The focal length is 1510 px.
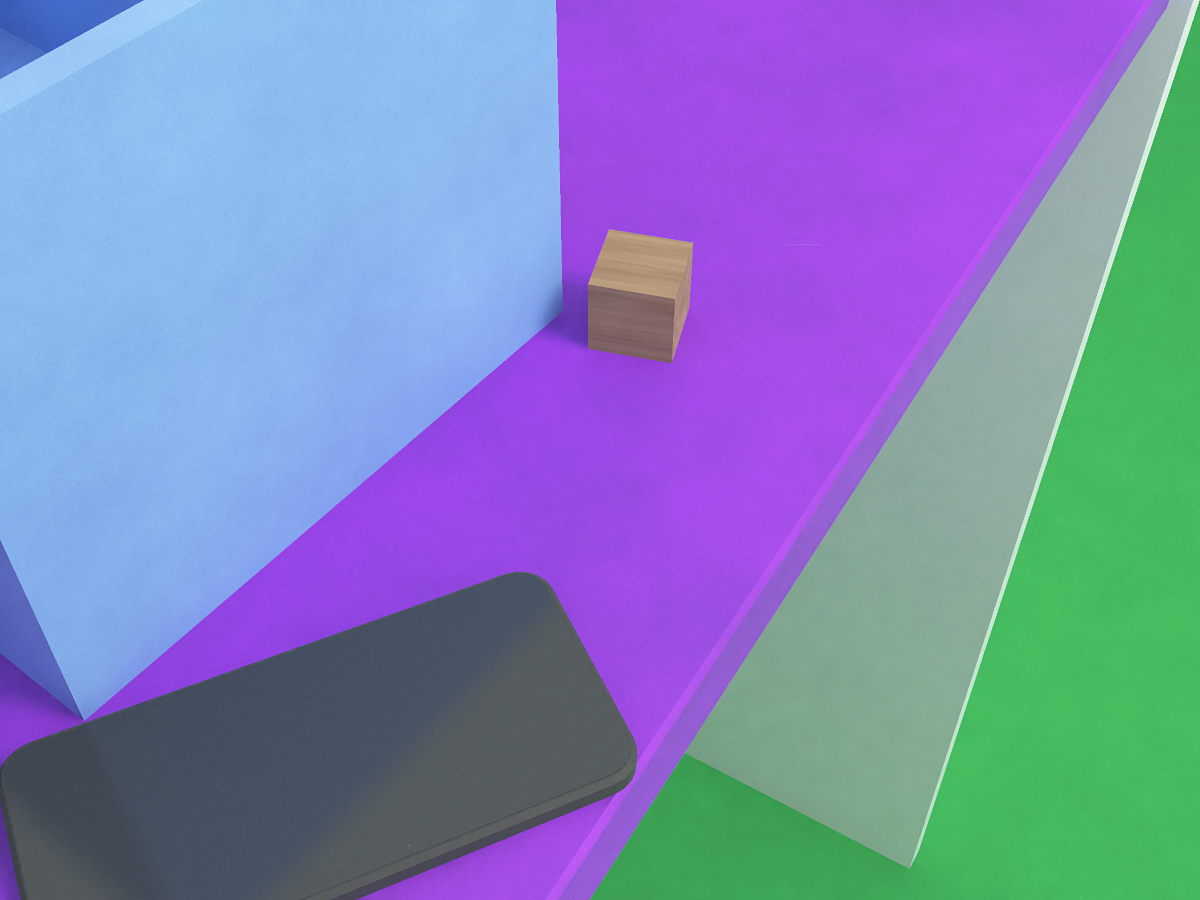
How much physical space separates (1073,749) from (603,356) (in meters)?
1.014

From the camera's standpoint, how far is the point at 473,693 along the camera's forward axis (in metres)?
0.390

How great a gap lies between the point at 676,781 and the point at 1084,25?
86.5 cm

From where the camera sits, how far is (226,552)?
1.345 ft

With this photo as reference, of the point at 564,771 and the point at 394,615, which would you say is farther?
the point at 394,615

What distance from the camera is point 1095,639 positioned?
1.438 metres

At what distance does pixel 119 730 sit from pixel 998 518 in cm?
67.8

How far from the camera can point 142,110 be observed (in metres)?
0.314

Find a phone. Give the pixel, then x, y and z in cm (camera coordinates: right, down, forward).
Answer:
[327,761], at (-6.8, 7.8, 37.6)

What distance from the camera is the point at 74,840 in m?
0.361

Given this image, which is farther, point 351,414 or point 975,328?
point 975,328

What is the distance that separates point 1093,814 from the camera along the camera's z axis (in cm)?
131.3

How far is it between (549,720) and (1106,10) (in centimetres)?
41.3

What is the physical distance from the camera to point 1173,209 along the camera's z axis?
1.876m

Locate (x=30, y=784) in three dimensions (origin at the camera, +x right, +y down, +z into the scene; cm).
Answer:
(-14.0, 8.2, 37.2)

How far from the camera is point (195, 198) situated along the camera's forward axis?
13.31 inches

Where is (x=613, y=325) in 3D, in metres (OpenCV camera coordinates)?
(0.004, -0.039, 0.478)

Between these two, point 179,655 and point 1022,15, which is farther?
point 1022,15
